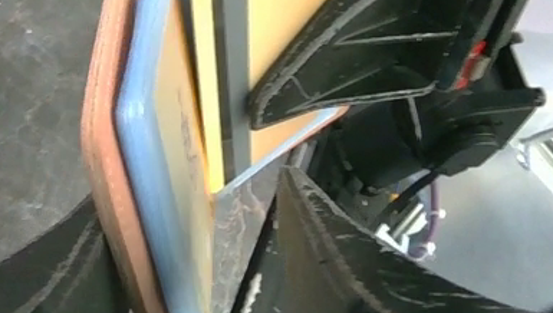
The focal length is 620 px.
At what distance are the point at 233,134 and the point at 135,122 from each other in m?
0.095

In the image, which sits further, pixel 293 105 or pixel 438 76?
pixel 438 76

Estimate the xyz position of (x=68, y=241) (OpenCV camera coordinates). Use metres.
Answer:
(-0.033, 0.013, 0.095)

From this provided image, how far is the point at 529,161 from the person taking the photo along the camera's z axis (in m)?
0.797

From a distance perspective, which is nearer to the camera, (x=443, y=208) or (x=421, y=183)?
(x=421, y=183)

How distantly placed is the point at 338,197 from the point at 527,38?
170 millimetres

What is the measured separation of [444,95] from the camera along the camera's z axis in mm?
416

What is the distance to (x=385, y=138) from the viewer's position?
0.468 m

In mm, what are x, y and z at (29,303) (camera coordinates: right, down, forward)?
(-29, 17, 71)

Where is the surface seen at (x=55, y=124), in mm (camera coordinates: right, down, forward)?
(-122, -18, 331)

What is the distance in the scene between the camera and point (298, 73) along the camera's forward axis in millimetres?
191

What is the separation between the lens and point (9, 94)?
0.318 meters

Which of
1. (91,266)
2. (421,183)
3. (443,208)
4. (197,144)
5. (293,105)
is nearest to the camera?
(91,266)

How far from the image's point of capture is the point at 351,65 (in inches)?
8.39

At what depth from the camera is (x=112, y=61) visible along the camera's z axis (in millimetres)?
106

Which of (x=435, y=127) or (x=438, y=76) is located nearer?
(x=438, y=76)

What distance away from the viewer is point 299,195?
0.122 meters

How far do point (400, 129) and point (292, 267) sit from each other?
0.360m

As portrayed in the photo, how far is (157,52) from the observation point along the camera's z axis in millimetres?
116

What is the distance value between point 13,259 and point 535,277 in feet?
2.192

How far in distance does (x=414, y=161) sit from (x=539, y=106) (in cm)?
9.4

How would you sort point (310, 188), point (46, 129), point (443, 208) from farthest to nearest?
point (443, 208), point (46, 129), point (310, 188)
